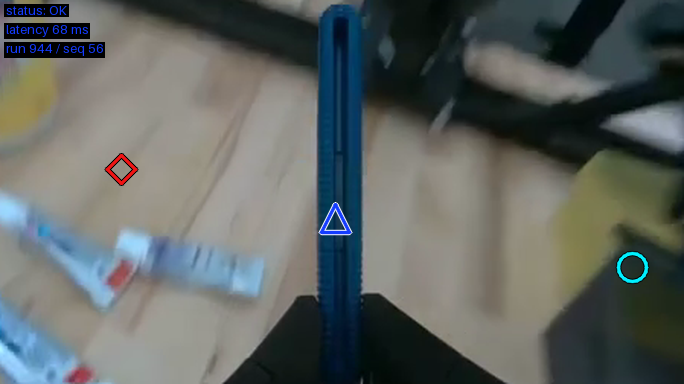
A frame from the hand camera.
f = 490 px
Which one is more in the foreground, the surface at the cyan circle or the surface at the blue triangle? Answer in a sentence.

That would be the surface at the blue triangle.

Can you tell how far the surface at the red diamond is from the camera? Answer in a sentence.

It's roughly 369 millimetres from the lens.

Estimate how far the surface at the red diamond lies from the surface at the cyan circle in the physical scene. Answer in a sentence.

It comes to 367 millimetres.

